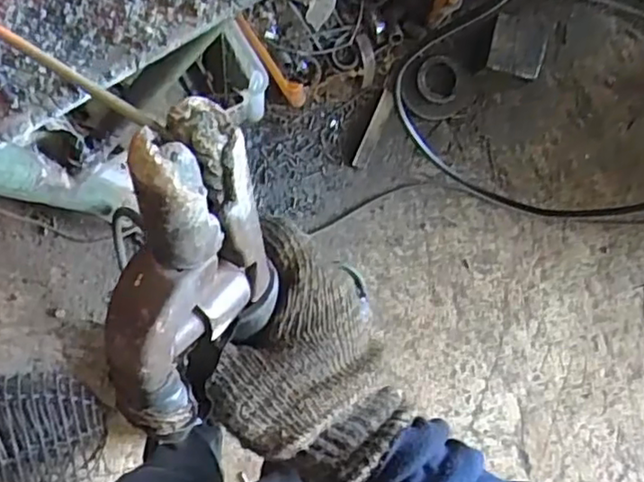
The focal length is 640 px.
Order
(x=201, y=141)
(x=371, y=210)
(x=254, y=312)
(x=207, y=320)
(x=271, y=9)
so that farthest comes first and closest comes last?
(x=371, y=210) > (x=271, y=9) > (x=254, y=312) > (x=207, y=320) > (x=201, y=141)

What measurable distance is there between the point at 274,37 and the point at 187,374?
0.92 meters

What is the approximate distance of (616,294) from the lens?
1247 mm

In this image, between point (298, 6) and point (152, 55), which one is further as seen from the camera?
point (298, 6)

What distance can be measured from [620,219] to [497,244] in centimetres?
23.8

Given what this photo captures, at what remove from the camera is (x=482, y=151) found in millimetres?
1213

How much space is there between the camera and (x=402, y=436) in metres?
0.31

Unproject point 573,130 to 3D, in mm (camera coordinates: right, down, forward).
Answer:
(472, -207, 1206)

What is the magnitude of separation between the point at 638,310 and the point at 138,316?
1.25 metres

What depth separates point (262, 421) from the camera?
289 millimetres

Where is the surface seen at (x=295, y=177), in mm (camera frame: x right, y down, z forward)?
(-49, -118, 1190)

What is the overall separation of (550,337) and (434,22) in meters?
0.63

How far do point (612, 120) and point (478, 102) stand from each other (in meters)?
0.27

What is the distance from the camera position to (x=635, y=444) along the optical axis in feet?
4.19

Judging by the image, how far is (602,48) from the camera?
1207mm

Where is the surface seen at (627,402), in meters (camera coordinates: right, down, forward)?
(0.607, 0.321, 1.275)

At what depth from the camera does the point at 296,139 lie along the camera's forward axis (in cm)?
118.1

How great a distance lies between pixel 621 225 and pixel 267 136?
27.19 inches

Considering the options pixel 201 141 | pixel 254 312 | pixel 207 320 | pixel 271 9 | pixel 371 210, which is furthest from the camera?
pixel 371 210

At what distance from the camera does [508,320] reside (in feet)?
4.08

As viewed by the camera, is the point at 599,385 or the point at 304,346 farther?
the point at 599,385

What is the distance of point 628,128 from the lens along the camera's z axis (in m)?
1.24

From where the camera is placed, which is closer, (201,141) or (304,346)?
(201,141)
